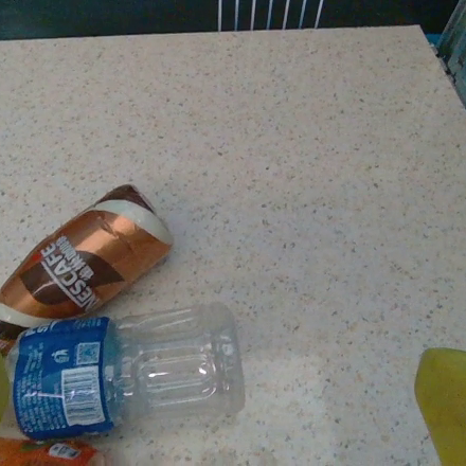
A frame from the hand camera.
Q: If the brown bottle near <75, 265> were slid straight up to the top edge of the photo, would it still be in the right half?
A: no
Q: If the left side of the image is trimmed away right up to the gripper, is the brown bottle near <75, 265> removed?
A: yes
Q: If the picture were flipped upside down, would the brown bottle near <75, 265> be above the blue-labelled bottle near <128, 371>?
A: no
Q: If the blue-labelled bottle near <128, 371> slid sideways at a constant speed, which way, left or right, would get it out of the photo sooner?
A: left
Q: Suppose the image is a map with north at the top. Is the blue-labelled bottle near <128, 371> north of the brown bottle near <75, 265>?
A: no
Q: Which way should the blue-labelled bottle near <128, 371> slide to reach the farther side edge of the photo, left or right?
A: right
